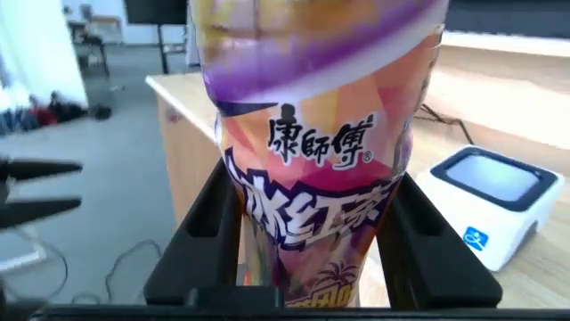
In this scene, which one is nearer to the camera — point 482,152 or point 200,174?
point 482,152

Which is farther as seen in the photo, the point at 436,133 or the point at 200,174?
the point at 200,174

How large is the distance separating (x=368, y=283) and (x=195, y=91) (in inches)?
29.14

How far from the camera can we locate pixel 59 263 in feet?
4.815

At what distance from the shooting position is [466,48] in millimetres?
618

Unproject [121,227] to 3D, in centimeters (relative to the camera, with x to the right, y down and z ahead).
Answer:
(-92.9, 38.2, 168.4)

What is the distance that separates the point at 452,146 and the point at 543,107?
0.669ft

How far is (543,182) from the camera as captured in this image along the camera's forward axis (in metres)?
0.275

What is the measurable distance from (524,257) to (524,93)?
16.60 inches

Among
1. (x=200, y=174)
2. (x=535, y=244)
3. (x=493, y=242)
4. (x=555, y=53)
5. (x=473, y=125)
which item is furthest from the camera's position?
(x=200, y=174)

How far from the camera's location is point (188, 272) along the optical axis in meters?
0.071

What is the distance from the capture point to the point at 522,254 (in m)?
0.284

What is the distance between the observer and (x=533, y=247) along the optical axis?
0.959ft

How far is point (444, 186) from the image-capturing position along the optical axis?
0.900ft

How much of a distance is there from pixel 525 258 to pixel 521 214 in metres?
0.069

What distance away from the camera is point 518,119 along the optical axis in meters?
0.572

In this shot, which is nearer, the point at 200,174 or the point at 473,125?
the point at 473,125

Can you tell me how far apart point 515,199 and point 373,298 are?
0.154 meters

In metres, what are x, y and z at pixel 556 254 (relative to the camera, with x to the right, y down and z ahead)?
(0.267, 0.091, 0.284)

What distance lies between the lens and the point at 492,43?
50.5 cm

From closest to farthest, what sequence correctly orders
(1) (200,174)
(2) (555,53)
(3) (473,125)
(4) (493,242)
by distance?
(4) (493,242), (2) (555,53), (3) (473,125), (1) (200,174)

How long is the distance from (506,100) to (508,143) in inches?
4.60

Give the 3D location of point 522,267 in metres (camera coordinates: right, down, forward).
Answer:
(0.222, 0.099, 0.270)
